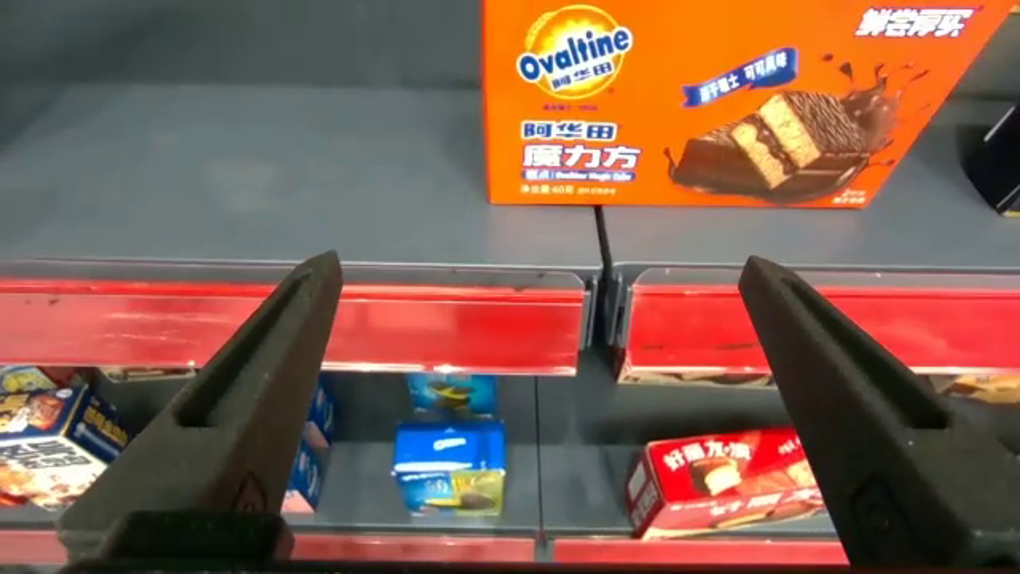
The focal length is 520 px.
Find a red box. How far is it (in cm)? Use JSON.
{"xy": [725, 477], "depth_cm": 47.4}
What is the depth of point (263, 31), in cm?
34.7
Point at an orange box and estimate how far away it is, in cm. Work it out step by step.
Position in the image: (719, 104)
Endpoints: (483, 104), (942, 104)
Size in pixels = 942 - 483 = 459 px
Physical size: about 17.5 cm
Depth = focal length * physical size / size in pixels = 520 * 17.5 / 459 = 19.8 cm
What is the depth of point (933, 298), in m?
0.21
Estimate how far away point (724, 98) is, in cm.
19.8
